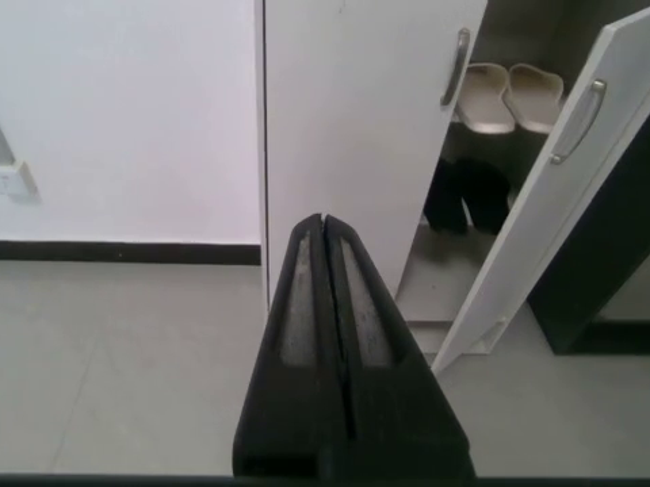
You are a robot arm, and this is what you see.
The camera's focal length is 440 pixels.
Straight-line distance, the beige slippers near <512, 98> to the spot at pixel <90, 459>: 95.3cm.
The range from the camera to the spot at pixel <52, 269> is 106.6cm.
The beige slippers near <512, 98> lie at roughly 67.8cm from the camera.
By my estimate, the spot at pixel <283, 210> is 65.9cm from the camera.
The spot at pixel <90, 459> has a depth from the camera of 79.3cm.
From the viewpoint of this photo, the spot at pixel <149, 315> is 100.6cm away.
From the lens, the spot at pixel <469, 138> is about 92.5cm away.
The depth of the spot at pixel <469, 135> is 92.3cm.
